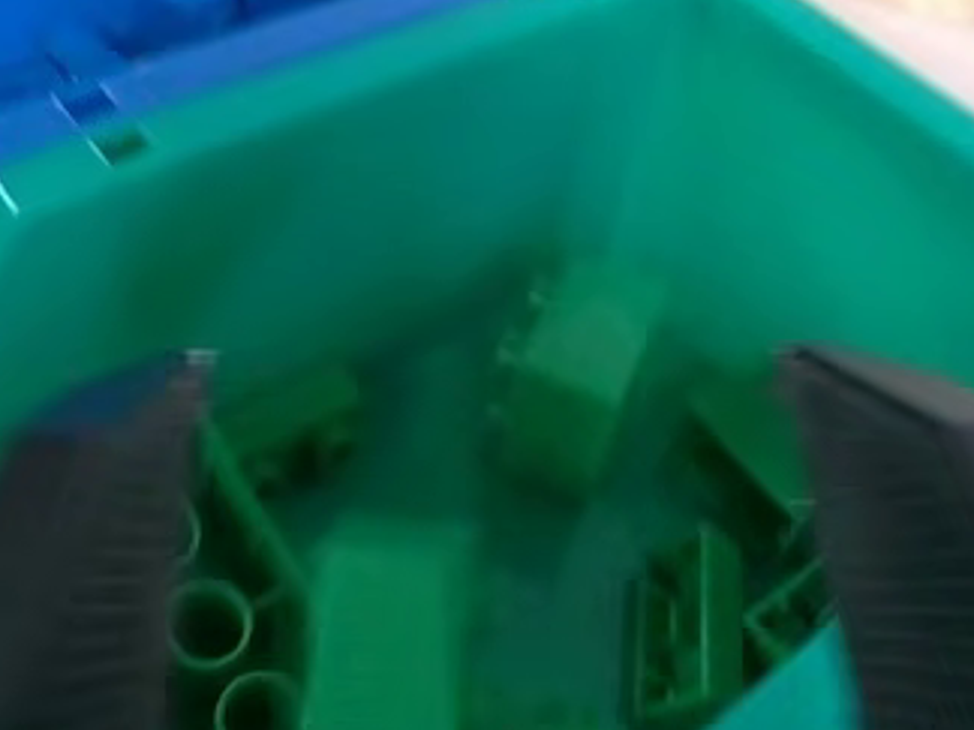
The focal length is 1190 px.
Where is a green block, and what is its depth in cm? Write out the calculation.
Position in the image: (689, 578)
Edges: (686, 728), (692, 536)
Span in the image = sqrt((692 - 686)^2 + (728 - 536)^2) = 192 px
Physical span: about 3.2 cm
Depth = focal length * physical span / span in the image = 1190 * 3.2 / 192 = 19.8 cm
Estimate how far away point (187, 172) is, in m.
0.164
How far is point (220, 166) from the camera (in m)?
0.168
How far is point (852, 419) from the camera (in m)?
0.087
